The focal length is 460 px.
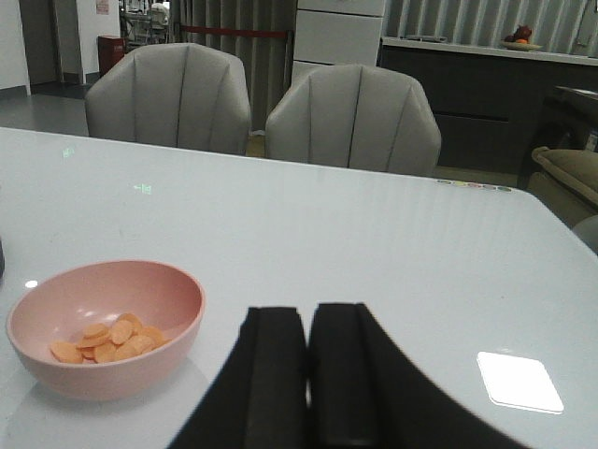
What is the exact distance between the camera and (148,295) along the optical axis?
39.9 cm

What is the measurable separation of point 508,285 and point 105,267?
0.437m

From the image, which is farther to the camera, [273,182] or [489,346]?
[273,182]

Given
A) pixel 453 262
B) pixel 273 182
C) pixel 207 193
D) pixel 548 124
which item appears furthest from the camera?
pixel 548 124

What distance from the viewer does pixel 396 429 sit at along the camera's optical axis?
2.86 inches

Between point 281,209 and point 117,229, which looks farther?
point 281,209

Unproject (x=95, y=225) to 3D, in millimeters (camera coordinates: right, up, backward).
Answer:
(-253, -15, -585)

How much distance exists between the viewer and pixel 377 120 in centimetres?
127.8

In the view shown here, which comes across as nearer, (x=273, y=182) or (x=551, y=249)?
(x=551, y=249)

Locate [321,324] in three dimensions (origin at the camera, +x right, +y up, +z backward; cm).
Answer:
(0.6, -2.6, -10.7)

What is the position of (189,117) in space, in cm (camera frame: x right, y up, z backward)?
(-32.2, 28.9, -138.5)

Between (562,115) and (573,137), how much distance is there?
0.552 feet

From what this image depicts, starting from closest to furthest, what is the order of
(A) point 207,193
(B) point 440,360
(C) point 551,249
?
1. (B) point 440,360
2. (C) point 551,249
3. (A) point 207,193

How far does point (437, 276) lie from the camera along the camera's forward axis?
0.544 meters

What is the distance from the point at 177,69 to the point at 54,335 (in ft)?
3.788

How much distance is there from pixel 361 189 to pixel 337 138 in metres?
0.540

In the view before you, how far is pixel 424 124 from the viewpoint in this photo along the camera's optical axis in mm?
1192

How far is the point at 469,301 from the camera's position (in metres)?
0.500

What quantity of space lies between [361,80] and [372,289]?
0.927 meters

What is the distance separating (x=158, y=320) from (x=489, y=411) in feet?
0.904

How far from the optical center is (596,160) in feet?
4.544

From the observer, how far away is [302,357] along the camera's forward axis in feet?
0.314

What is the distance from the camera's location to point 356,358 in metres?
0.095
